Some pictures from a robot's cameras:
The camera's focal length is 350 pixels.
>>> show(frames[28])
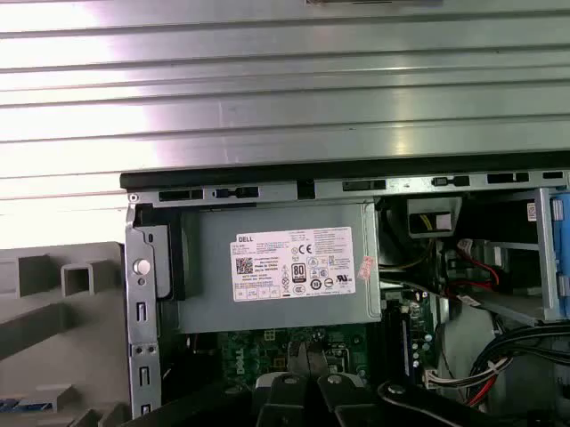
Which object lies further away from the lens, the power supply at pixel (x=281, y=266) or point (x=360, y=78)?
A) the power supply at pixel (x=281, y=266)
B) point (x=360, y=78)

B

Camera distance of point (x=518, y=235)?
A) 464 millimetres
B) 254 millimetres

B

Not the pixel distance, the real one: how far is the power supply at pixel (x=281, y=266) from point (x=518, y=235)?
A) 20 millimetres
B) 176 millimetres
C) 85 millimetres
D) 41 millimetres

B

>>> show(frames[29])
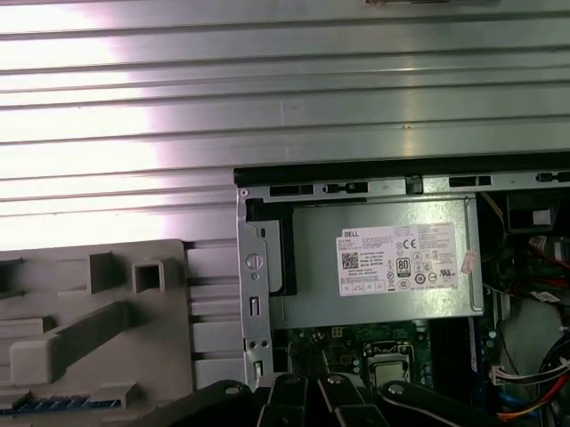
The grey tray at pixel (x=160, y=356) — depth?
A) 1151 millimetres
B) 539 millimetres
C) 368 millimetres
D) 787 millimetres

C

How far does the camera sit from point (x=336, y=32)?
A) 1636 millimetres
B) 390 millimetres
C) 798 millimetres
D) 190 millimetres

B

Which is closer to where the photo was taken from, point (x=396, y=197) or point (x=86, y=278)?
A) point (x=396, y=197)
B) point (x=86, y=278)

A

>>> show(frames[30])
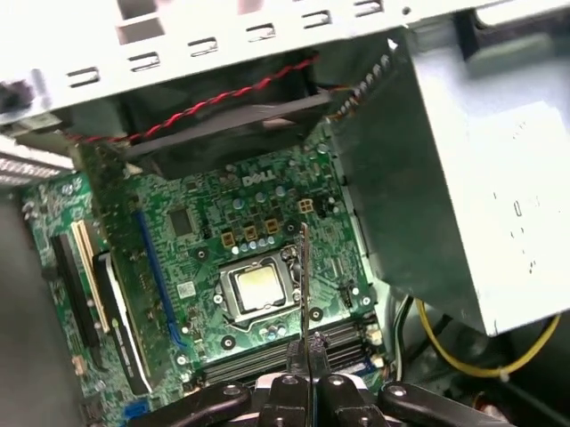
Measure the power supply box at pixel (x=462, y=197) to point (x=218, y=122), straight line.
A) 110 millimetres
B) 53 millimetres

A

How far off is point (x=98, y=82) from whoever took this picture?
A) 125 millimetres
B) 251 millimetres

A

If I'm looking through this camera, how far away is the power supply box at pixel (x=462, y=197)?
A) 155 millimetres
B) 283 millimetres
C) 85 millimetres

A

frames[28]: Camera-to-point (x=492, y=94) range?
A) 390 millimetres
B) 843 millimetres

A

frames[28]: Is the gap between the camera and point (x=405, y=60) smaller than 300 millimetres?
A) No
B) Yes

A

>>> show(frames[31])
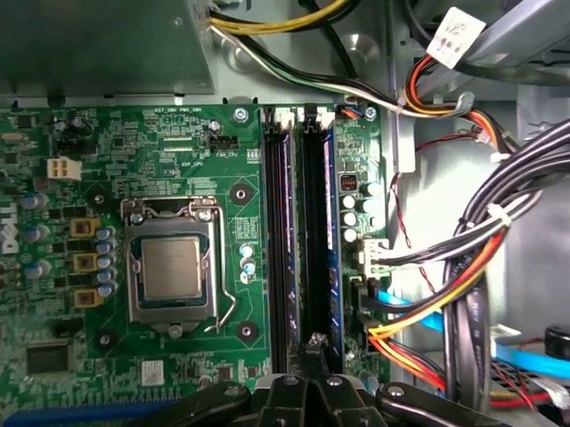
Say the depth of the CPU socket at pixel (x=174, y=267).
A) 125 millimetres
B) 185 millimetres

B

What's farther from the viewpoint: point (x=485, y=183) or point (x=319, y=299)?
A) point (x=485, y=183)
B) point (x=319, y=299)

B

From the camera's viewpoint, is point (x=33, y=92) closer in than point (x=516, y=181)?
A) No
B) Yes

A

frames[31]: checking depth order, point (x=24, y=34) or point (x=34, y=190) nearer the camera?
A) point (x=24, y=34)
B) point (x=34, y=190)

A

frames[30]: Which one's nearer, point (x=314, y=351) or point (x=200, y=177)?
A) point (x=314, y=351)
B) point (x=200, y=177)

A

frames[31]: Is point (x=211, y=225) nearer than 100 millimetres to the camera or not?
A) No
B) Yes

A

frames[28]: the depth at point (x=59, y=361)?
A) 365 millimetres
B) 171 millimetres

A

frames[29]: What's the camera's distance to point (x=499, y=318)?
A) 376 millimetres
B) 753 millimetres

A

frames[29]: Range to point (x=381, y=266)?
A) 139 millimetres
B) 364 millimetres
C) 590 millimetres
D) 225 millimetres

D

